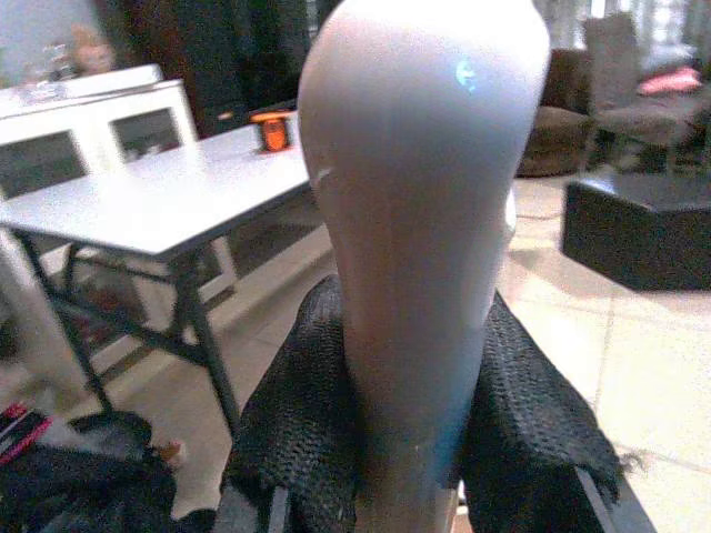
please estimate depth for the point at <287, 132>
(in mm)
Roughly 1000 mm.
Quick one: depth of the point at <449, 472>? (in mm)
68 mm.
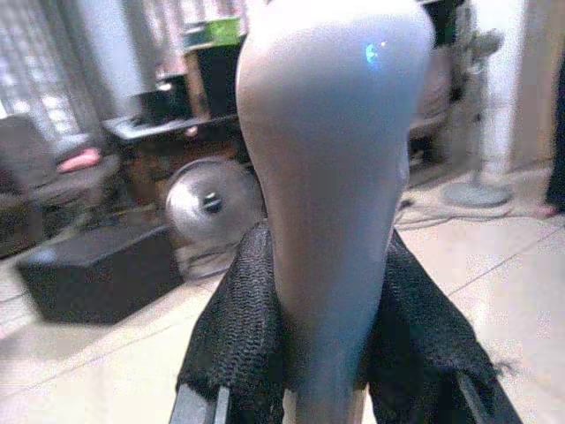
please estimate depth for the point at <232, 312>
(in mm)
Roughly 62 mm.
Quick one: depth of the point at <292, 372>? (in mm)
67 mm.
